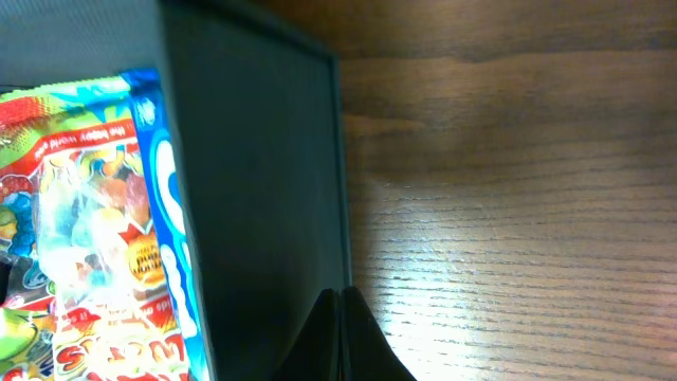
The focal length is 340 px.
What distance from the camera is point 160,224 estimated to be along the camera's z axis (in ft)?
0.428

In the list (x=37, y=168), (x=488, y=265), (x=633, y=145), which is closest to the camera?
(x=633, y=145)

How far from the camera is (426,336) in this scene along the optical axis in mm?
136

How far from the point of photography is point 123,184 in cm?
13.4

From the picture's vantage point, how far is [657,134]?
100 millimetres

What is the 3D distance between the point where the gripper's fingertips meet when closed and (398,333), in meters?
0.058

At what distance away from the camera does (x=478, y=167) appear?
0.117 m

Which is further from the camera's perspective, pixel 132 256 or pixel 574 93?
pixel 132 256

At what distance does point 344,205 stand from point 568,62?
8.6 centimetres

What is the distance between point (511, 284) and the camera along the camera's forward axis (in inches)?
4.79

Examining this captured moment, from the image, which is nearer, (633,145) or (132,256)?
(633,145)

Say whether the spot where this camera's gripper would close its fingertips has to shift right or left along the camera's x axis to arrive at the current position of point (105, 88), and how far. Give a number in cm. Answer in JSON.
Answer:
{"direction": "left", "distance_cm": 8.7}

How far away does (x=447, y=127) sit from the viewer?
118 mm

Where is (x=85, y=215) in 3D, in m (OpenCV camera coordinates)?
(-0.103, 0.011, 0.140)

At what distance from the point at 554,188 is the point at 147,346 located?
169mm

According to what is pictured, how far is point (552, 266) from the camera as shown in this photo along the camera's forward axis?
116 mm

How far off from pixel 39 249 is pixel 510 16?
0.666 ft

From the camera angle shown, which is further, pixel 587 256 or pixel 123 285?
pixel 123 285

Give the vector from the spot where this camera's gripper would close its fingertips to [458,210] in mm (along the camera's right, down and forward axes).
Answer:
(44, -27, 28)

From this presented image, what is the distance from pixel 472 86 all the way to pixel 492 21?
0.79 inches

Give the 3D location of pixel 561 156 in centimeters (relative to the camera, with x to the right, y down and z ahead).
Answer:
(7.2, -1.0, 10.8)

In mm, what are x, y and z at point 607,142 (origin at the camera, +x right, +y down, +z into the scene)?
(83, -14, 104)

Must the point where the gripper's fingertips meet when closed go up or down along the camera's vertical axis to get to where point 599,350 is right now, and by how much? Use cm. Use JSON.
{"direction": "down", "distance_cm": 2.1}

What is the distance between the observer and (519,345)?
0.411 ft

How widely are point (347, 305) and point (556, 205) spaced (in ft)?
0.260

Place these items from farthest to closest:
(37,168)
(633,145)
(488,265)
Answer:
(37,168), (488,265), (633,145)

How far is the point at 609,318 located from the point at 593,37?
9.0 centimetres
